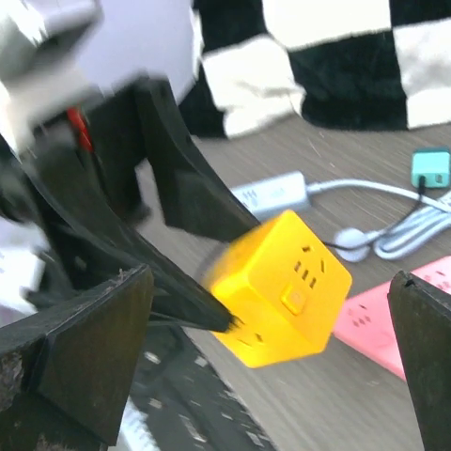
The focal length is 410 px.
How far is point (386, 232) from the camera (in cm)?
45.1
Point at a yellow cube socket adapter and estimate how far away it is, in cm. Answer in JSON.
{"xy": [277, 279], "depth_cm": 20.4}
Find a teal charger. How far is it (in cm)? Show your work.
Position in the image: (432, 157)
Opposite edges: (430, 147), (430, 187)
Span in the image = 187 - 147 = 40 px
True span ≈ 4.8 cm
Distance = focal length × true span / span in the image = 410 × 4.8 / 40 = 49.2 cm
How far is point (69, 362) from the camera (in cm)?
9.1
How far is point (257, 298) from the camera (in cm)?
19.6
